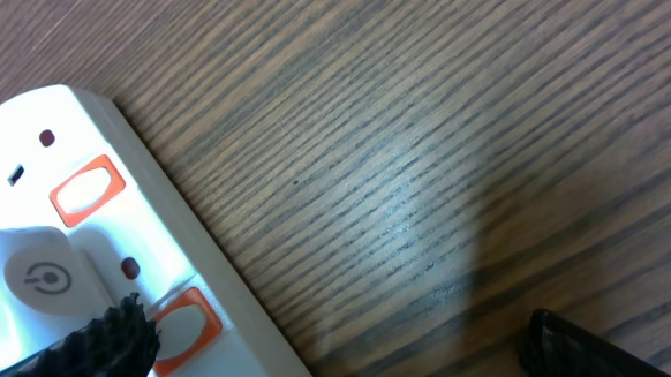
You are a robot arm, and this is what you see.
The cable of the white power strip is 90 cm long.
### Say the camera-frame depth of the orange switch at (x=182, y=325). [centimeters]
10.6

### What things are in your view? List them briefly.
White power strip with orange switches, white plug, brown wood-grain surface, black gripper tips

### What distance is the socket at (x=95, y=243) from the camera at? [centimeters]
11.5

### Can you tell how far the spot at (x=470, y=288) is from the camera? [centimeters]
10.3

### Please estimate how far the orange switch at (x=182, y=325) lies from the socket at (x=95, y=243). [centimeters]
3.9

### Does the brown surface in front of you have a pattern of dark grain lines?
Yes, dark grain lines run across the brown surface.

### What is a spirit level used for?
A spirit level is used to check whether a surface is perfectly horizontal or vertical.

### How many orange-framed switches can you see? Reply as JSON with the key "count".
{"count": 2}

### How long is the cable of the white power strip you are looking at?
90 cm

